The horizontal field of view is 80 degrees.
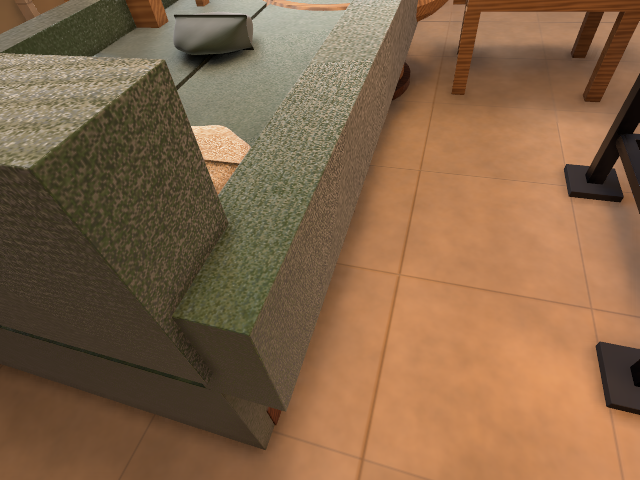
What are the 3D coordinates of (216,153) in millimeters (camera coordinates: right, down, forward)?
(-217, -182, 796)

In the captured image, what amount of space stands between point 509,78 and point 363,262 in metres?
1.591

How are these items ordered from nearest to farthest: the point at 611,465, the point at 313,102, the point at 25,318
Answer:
the point at 25,318 < the point at 313,102 < the point at 611,465

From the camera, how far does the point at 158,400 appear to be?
925 mm

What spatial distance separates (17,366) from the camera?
118.6 centimetres

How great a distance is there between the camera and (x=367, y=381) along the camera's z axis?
1.104 meters

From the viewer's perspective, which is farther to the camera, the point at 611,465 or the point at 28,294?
the point at 611,465

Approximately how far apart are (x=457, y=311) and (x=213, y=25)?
128.4cm

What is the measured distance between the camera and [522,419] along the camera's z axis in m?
1.000

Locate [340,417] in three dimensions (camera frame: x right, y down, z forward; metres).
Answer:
(0.057, 0.489, 1.045)

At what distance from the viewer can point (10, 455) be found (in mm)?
1060

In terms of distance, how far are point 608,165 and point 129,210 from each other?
1.688 meters

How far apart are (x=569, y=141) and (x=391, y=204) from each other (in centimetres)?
92.4

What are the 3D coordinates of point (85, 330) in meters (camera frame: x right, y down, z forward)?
(-0.355, 0.137, 0.573)

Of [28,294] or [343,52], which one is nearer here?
[28,294]

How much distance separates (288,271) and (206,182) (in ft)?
0.555

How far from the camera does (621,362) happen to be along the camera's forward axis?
1044 millimetres

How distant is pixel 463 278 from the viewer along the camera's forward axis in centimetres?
130.9

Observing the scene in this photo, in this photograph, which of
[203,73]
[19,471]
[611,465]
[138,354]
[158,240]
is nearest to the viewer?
[158,240]

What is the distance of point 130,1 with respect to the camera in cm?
162.8

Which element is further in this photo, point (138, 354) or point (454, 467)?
point (454, 467)

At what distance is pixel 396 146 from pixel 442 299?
2.898 ft

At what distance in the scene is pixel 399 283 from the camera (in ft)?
4.332
